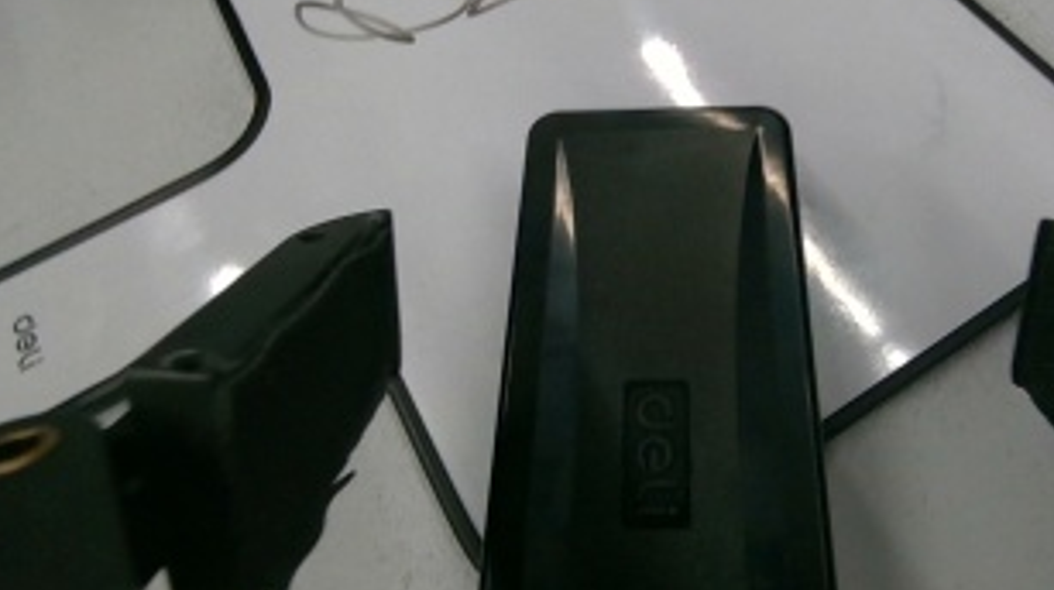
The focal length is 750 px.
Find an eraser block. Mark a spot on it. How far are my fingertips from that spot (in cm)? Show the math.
Where the fingertips would meet: at (689, 235), depth ≈ 11.2 cm
Eraser block: at (660, 348), depth ≈ 11.8 cm
Ahead = object depth − fingertip depth = 11.8 − 11.2 = 0.6 cm
Right of the fingertips ≈ -0.4 cm
Down from the fingertips ≈ 1.8 cm
Distance = √(ahead² + right² + down²) = √(0.6² + (-0.4)² + 1.8²) = 1.9 cm
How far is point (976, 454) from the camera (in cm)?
13.7
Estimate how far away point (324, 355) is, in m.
0.077
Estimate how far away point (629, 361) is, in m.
0.117
